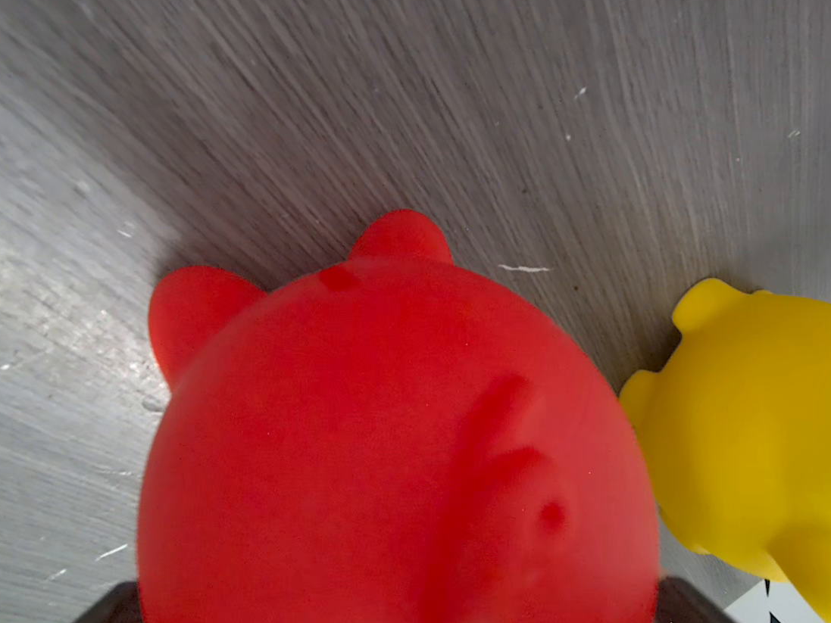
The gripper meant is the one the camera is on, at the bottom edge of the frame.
Is the yellow piggy bank leftward or rightward of the gripper? Tell me briefly.
Hmm, right.

Quick one: depth of the yellow piggy bank in cm? Tell me briefly.
Estimated at 18.1 cm.

